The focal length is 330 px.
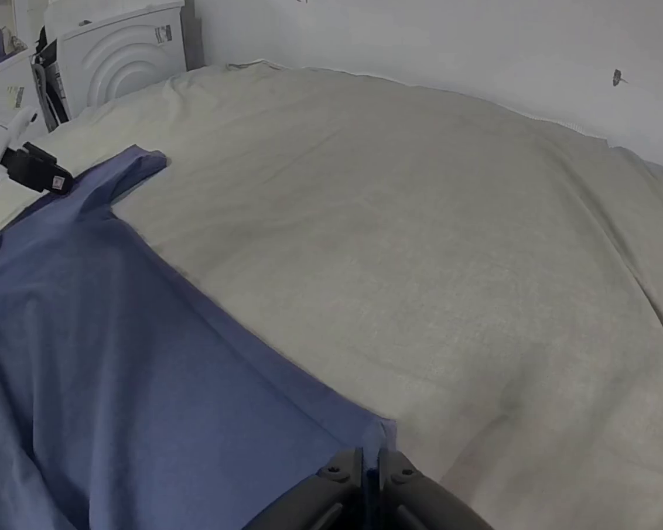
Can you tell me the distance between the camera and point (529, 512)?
4.25 inches

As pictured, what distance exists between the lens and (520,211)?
28.9 cm

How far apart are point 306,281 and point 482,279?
0.418 ft

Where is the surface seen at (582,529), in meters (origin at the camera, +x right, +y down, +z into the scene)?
(0.121, 0.128, 0.094)

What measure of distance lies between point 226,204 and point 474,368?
0.264 m

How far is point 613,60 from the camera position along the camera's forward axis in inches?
19.66

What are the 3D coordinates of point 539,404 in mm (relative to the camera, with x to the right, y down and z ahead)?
(116, 77, 151)

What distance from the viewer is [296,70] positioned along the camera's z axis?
0.908 m

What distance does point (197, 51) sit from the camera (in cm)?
130.5

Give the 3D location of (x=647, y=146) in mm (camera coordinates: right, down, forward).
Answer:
(763, -334, 539)

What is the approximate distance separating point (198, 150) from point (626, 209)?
571 millimetres

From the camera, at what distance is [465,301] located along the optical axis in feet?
0.691

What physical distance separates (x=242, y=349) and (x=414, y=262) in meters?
0.136

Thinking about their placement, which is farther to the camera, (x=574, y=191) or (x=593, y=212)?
(x=574, y=191)

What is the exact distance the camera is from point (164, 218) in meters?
0.309

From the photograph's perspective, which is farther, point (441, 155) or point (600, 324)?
point (441, 155)

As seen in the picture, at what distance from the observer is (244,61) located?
1.214 m

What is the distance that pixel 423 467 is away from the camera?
0.446 feet

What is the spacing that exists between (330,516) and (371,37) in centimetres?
110.9

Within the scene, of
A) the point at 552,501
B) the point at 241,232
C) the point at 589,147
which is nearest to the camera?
the point at 552,501

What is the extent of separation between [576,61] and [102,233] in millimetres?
976

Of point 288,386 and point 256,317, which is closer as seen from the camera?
point 288,386

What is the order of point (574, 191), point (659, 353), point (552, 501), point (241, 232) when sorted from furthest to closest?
point (574, 191), point (241, 232), point (659, 353), point (552, 501)
